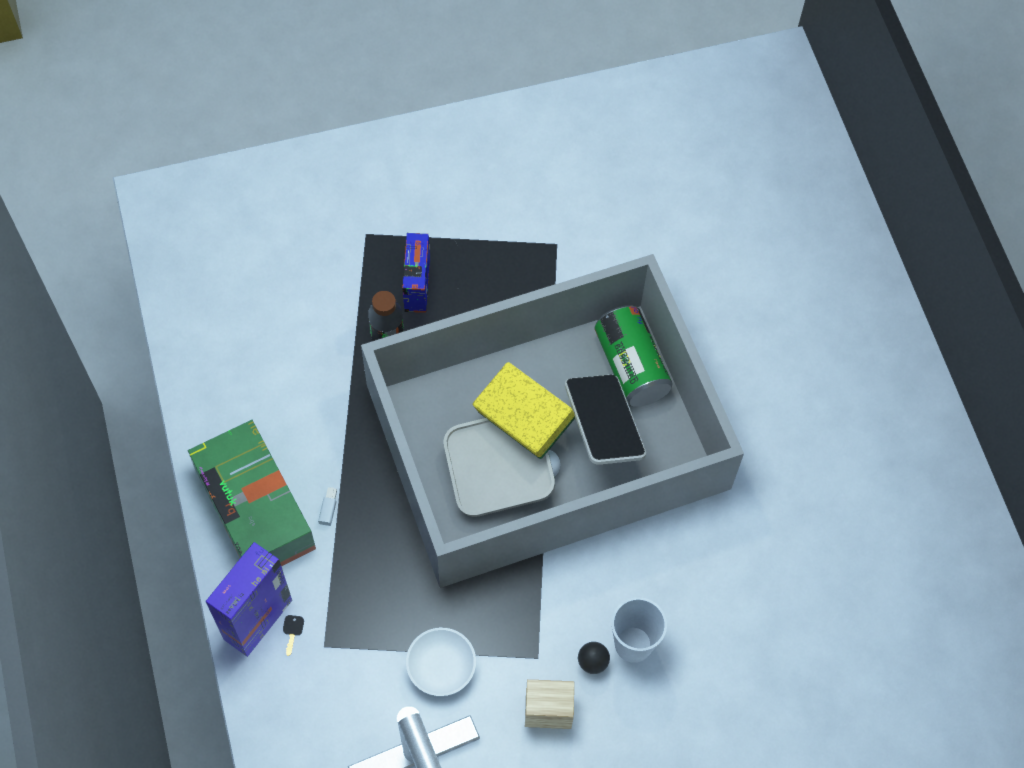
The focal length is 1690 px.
distance camera the block at <549, 704>
Tell me briefly. Answer: About 2.02 meters.
Find the distance between the sponge at <524, 410> and the ball at <593, 657>. Tell me briefly. Answer: Approximately 0.32 meters.
How far does the ball at <593, 657> lie from the point of view of this shot? Tell me briefly. Answer: Its depth is about 2.06 meters.
How much is the distance from the cup at <637, 628> to the spot at pixel <50, 116>? Tell me briefly. Answer: They're about 1.76 meters apart.
